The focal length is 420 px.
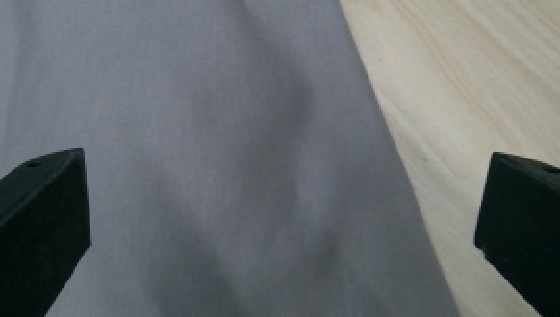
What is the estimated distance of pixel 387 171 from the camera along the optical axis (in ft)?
0.525

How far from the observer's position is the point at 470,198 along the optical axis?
0.169 metres

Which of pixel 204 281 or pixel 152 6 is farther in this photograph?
pixel 152 6

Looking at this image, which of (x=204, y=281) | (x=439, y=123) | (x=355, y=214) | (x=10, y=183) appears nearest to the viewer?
(x=10, y=183)

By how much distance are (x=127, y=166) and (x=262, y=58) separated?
0.067 meters

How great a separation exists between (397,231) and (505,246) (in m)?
0.064

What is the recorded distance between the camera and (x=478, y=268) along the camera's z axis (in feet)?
0.524

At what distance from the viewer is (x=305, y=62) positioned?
176 mm

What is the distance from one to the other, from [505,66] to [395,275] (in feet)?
0.360

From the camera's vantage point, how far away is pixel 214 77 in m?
0.150

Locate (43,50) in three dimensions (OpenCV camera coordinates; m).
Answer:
(-0.089, -0.040, 0.147)

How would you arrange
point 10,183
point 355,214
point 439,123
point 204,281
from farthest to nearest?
point 439,123, point 355,214, point 204,281, point 10,183

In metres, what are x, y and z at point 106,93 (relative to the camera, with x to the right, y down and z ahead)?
(-0.061, -0.023, 0.141)

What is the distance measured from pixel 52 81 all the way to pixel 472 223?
164 millimetres

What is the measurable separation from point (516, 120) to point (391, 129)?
5.1cm

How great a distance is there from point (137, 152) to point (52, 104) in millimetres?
38

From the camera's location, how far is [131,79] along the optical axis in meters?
0.144

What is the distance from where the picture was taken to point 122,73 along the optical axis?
0.473ft

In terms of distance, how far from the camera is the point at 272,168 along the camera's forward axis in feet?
0.482

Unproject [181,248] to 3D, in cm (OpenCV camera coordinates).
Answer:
(-3.0, 2.7, 12.6)

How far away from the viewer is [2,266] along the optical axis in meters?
0.058

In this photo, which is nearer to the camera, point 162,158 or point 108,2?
point 162,158

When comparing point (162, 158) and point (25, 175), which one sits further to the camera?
point (162, 158)
